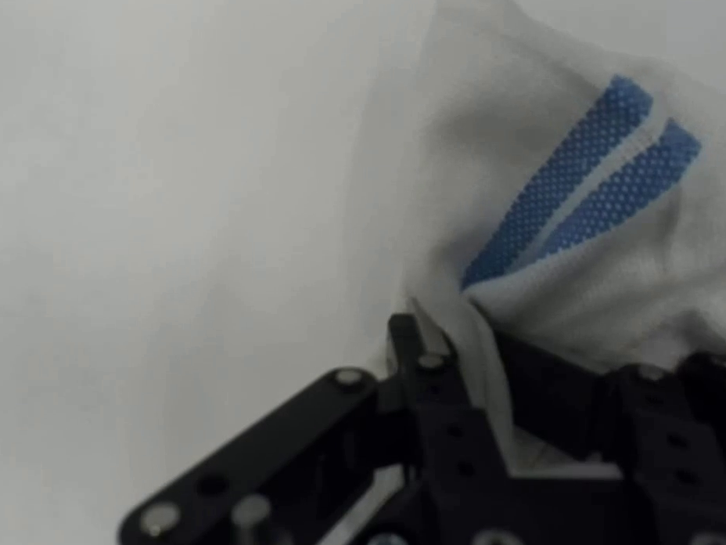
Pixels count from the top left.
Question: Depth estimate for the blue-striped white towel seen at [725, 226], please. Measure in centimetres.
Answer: ~13.5 centimetres

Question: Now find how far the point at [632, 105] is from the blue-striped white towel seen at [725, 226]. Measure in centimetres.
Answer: ~3.5 centimetres

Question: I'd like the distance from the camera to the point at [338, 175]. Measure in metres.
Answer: ~0.190 metres

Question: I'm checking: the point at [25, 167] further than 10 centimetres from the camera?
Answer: yes

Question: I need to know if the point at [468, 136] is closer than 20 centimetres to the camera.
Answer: yes

